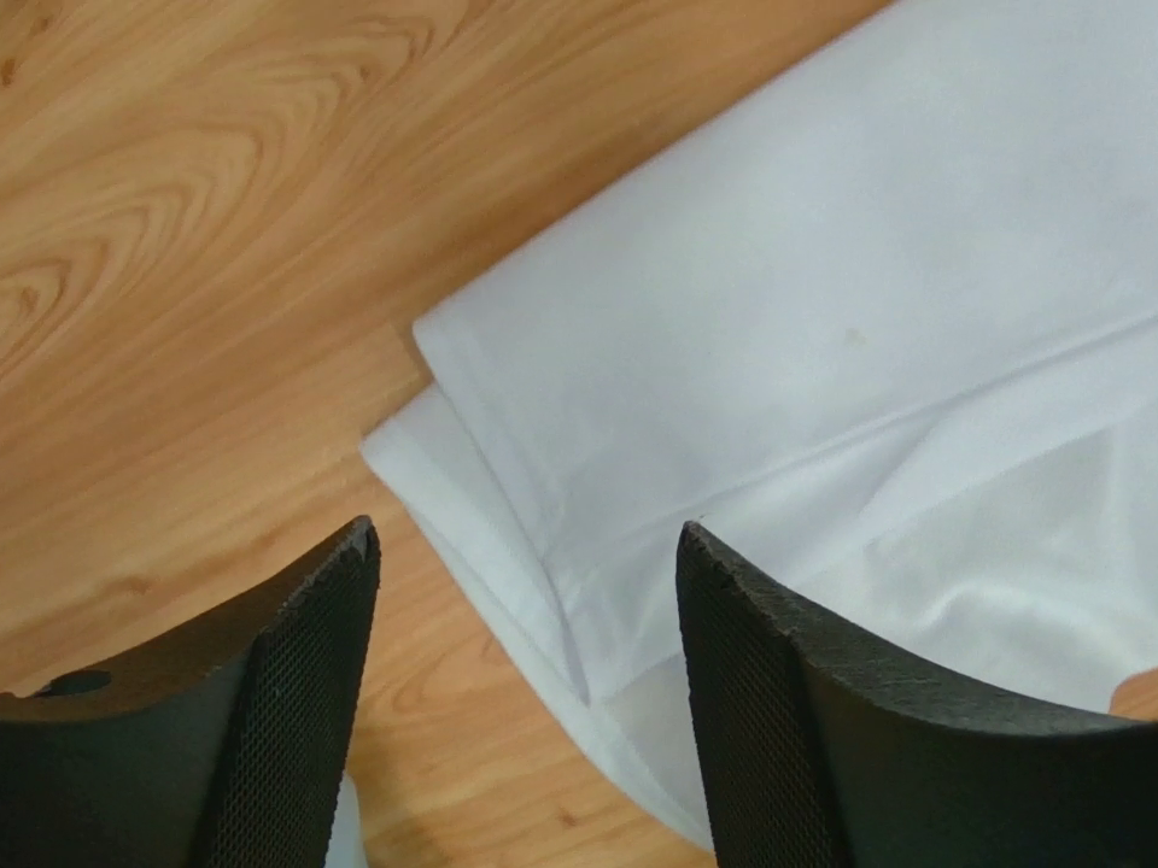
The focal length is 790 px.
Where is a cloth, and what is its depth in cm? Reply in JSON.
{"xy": [889, 341], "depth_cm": 28.2}
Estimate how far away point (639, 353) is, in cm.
28.4
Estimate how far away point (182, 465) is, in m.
0.296
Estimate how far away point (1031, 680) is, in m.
0.306
